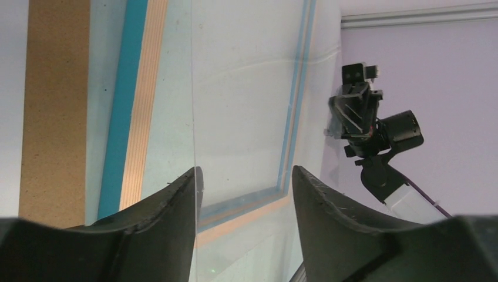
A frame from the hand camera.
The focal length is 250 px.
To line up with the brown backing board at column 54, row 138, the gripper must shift left.
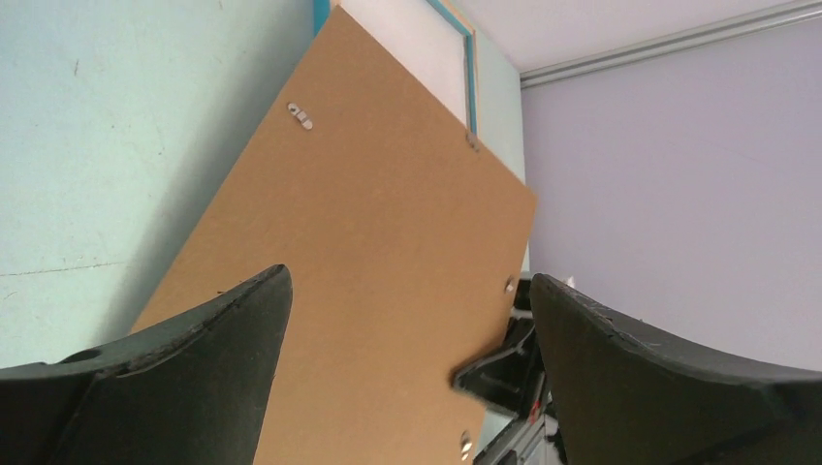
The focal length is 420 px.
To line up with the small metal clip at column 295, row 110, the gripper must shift left.
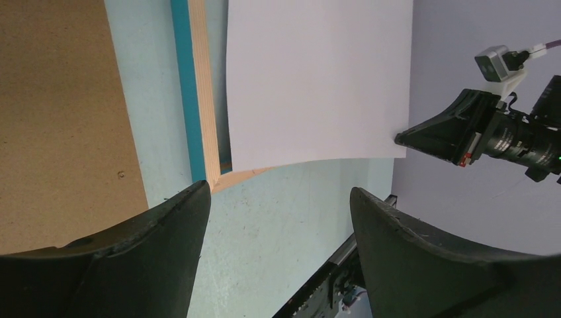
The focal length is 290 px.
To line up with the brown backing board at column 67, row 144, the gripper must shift left.
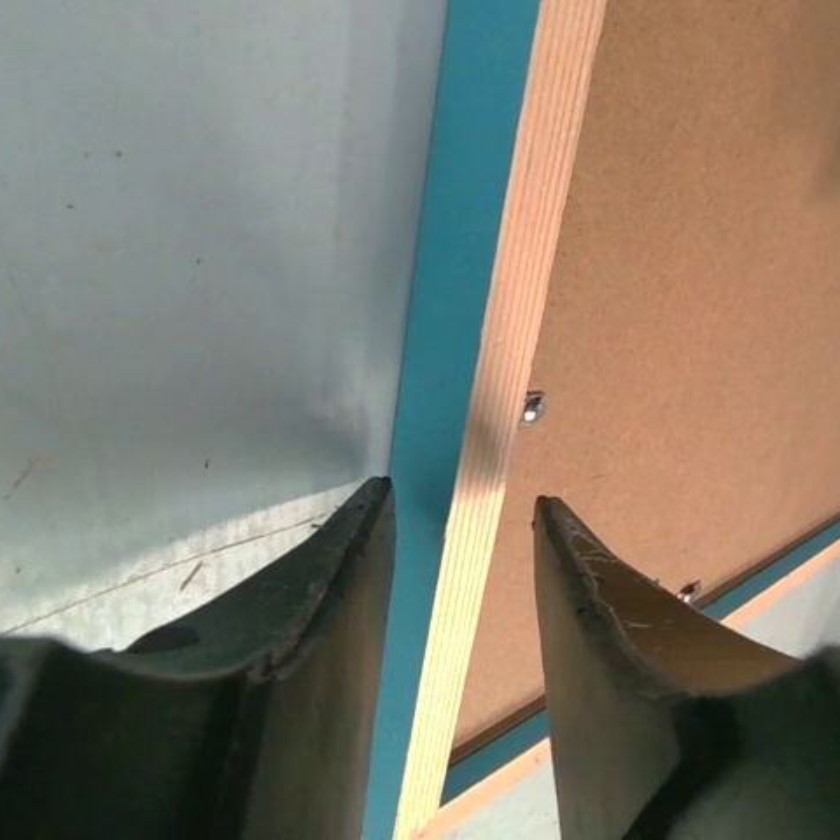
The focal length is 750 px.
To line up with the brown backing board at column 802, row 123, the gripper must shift right.
